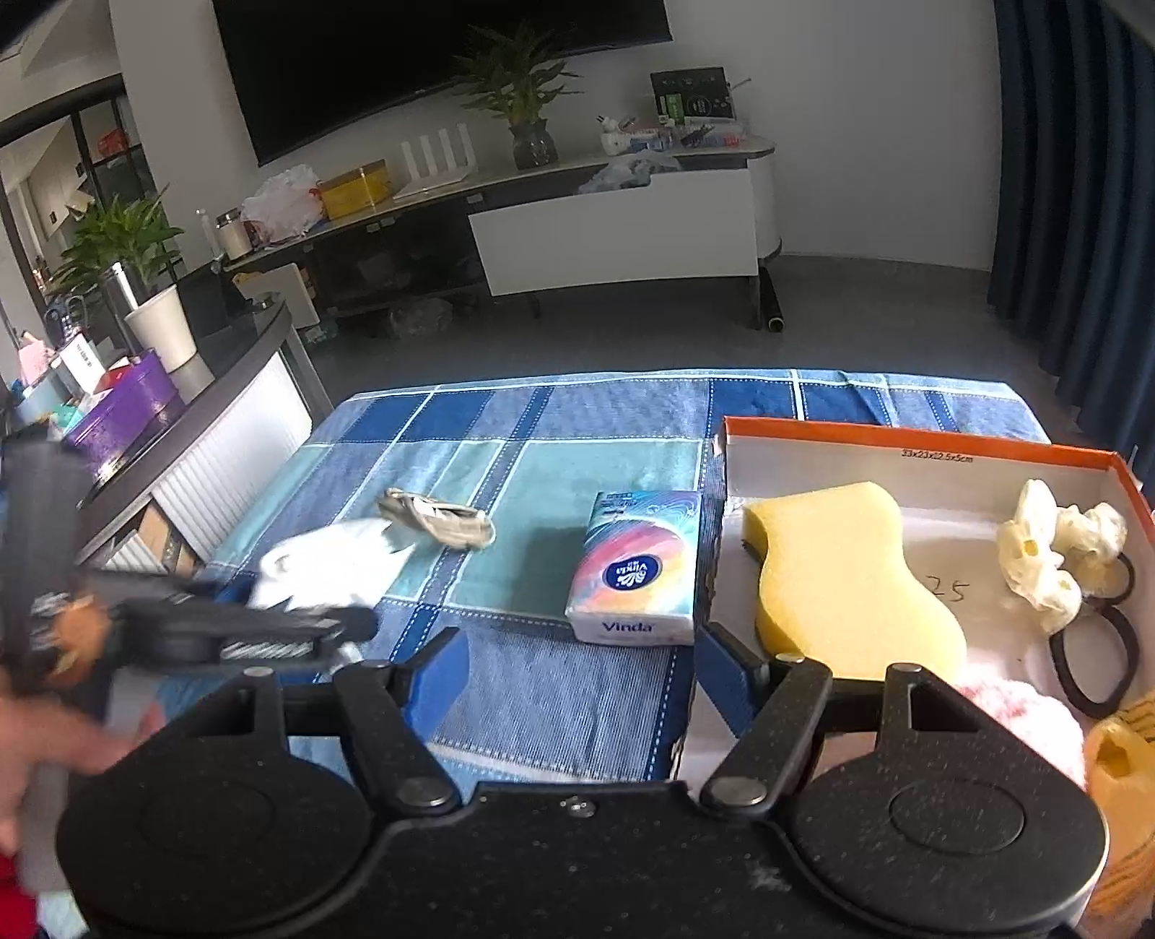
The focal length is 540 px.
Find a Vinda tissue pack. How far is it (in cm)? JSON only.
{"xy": [639, 578], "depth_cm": 21.4}
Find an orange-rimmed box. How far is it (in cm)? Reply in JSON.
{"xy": [917, 438], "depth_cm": 21.3}
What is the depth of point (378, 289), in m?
1.385
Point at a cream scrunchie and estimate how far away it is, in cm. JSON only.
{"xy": [1026, 557], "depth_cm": 15.9}
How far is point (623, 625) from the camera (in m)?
0.209
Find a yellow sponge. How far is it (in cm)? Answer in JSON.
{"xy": [844, 578], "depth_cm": 18.3}
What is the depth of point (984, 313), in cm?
106.0
